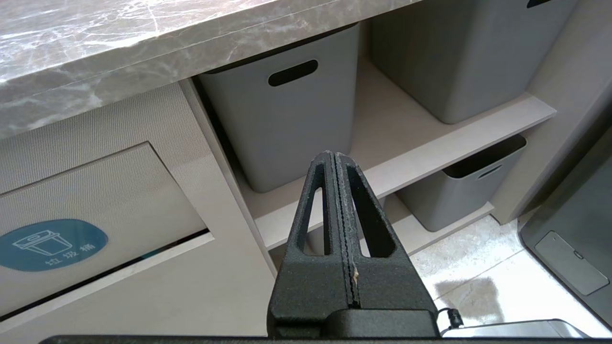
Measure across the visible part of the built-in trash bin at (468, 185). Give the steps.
Physical size ≈ 32.6 cm
Edge pixels: (412, 213), (515, 162)
Apparent size = √((515 − 412)² + (213 − 162)²) = 115 px
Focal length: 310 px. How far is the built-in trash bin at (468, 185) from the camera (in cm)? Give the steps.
Distance = focal length × physical size / apparent size = 310 × 32.6 / 115 = 87.9 cm
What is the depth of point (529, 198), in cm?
91.5
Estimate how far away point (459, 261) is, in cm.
98.2
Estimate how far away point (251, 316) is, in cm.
74.7
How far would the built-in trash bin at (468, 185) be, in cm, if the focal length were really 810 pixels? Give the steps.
Distance = focal length × physical size / apparent size = 810 × 32.6 / 115 = 229.6 cm
